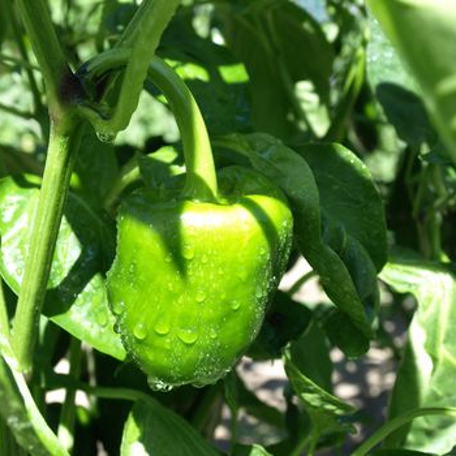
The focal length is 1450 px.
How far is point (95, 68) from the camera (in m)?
0.51
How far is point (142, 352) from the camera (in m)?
0.56
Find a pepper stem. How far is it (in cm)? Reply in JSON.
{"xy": [181, 114], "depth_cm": 52.6}
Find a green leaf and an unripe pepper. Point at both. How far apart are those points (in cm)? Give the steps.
Green leaf: pixel (315, 242), depth ≈ 56.9 cm
Unripe pepper: pixel (194, 253), depth ≈ 53.1 cm
Gap across the image ≈ 4.7 cm
Depth gap = 56.9 - 53.1 = 3.8 cm
Distance = √(gap across the image² + depth gap²) = √(4.7² + 3.8²) = 6.0 cm
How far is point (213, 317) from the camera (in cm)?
54.3
